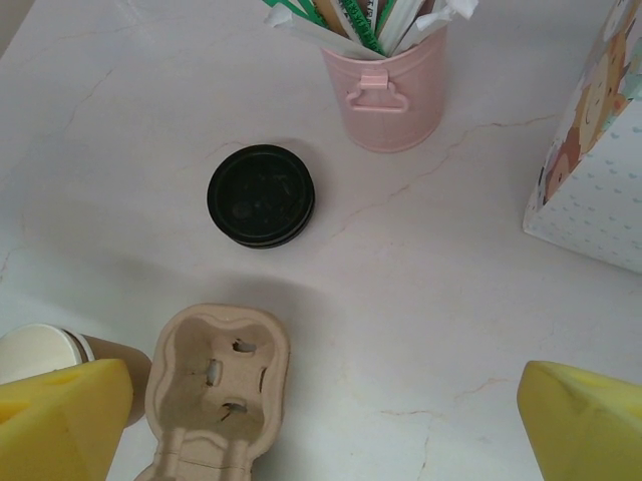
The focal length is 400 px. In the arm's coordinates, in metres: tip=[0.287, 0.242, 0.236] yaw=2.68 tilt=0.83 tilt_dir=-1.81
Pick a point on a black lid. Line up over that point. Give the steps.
Black lid: at (262, 189)
Where the gripper would land: (390, 380)
Gap right in the picture ≈ -0.107 m
Gap up in the picture ≈ 0.163 m
Picture right, in the arm's axes = (cos(yaw), sin(yaw)) = (cos(2.68), sin(2.68)) = (-0.895, 0.445)
Picture up, in the arm's axes = (-sin(yaw), cos(yaw)) = (-0.445, -0.895)
Move = gap right × picture right + gap up × picture up = -0.107 × (-0.895, 0.445) + 0.163 × (-0.445, -0.895) = (0.023, -0.194) m
Target = tip + move = (0.287, 0.242) + (0.023, -0.194) = (0.310, 0.048) m
Distance to move = √(0.023² + (-0.194)²) = 0.195 m
Lined up before moving (within 0.02 m)? 0.195 ≥ 0.02, so no
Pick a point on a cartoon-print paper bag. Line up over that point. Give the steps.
Cartoon-print paper bag: at (585, 205)
Where the gripper would land: (390, 380)
Gap right in the picture ≈ 0.123 m
Gap up in the picture ≈ 0.098 m
Picture right, in the arm's axes = (cos(yaw), sin(yaw)) = (cos(2.68), sin(2.68)) = (-0.895, 0.445)
Picture up, in the arm's axes = (-sin(yaw), cos(yaw)) = (-0.445, -0.895)
Move = gap right × picture right + gap up × picture up = 0.123 × (-0.895, 0.445) + 0.098 × (-0.445, -0.895) = (-0.154, -0.033) m
Target = tip + move = (0.287, 0.242) + (-0.154, -0.033) = (0.133, 0.209) m
Distance to move = √((-0.154)² + (-0.033)²) = 0.157 m
Lined up before moving (within 0.02 m)? 0.157 ≥ 0.02, so no
